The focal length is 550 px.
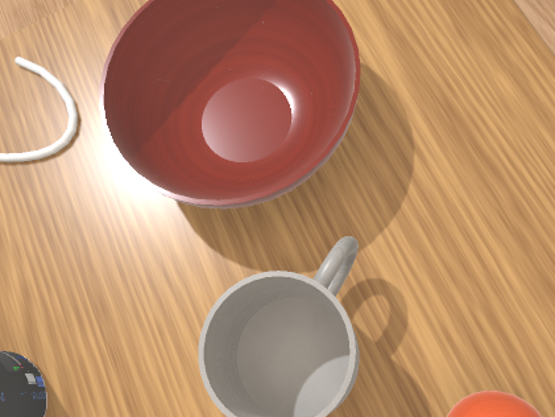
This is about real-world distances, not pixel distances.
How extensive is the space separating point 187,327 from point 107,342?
5.7cm

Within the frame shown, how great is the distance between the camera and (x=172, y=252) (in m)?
0.390

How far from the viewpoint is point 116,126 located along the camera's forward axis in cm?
36.9

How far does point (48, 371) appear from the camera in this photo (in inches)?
14.92

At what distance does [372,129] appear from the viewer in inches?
15.44

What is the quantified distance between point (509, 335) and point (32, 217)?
0.345m

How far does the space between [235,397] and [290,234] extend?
11.8 centimetres

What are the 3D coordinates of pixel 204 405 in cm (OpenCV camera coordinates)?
(-4.7, 12.8, 35.4)

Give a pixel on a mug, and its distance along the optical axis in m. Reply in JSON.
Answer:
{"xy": [281, 347], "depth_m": 0.353}

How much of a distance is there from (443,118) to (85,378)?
305 millimetres

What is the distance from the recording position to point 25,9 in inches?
54.87

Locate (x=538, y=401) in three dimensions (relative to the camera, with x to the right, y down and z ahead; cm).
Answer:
(15.6, 11.6, 32.2)

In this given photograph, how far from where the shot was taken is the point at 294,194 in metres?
0.387

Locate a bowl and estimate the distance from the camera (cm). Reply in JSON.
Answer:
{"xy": [230, 87], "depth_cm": 41.7}

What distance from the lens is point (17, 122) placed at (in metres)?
0.445

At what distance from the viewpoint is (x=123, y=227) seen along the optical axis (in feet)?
1.319

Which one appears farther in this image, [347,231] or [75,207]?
[75,207]
